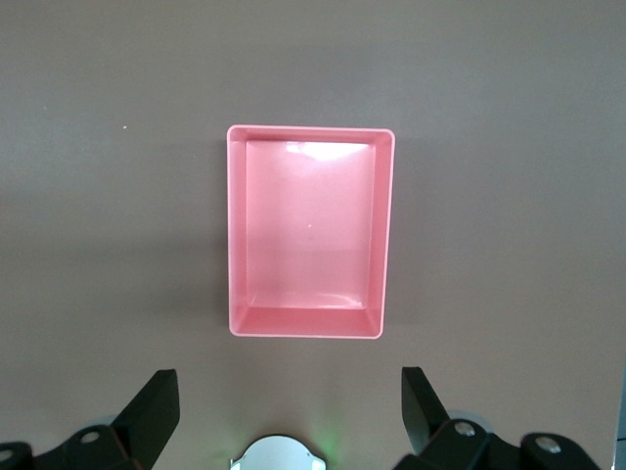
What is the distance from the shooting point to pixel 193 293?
68.6 centimetres

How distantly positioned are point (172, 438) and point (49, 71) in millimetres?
697

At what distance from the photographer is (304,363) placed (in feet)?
2.337

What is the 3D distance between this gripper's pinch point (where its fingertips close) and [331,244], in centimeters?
51.0

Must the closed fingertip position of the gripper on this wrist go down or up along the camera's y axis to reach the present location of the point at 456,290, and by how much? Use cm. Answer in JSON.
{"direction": "down", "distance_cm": 3.8}

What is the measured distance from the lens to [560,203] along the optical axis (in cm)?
65.6

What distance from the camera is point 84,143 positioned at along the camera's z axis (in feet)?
2.087

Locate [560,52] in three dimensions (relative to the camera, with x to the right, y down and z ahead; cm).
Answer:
(40.0, -30.0, 61.0)

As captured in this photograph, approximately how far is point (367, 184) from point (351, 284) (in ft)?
0.591

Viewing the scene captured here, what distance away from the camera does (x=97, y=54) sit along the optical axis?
0.610 meters

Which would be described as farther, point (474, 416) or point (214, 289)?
point (474, 416)

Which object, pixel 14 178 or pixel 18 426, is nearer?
pixel 14 178

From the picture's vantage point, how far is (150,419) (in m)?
0.123

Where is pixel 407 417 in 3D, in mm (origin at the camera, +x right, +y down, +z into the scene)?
(34, 66, 138)

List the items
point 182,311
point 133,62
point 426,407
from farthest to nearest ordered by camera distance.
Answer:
point 182,311, point 133,62, point 426,407

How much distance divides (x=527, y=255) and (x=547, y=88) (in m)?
0.283

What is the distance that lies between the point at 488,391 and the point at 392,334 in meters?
0.224

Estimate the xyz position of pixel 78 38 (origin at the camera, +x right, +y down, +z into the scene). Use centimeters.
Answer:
(-38.2, -31.9, 60.5)

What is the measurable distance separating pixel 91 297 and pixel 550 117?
86.3cm

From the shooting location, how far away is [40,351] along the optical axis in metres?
0.706

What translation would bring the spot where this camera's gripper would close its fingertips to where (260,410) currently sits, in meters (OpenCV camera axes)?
(-0.095, 0.278, 0.567)

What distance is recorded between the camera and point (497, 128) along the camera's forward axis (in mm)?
633

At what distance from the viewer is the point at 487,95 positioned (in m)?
0.623

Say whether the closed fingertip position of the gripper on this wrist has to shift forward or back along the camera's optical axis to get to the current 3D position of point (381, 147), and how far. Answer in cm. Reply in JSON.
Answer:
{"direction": "forward", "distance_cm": 43.7}

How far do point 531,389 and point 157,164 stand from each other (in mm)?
807

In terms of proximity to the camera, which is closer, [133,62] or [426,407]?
[426,407]

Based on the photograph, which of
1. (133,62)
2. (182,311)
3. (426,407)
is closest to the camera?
(426,407)
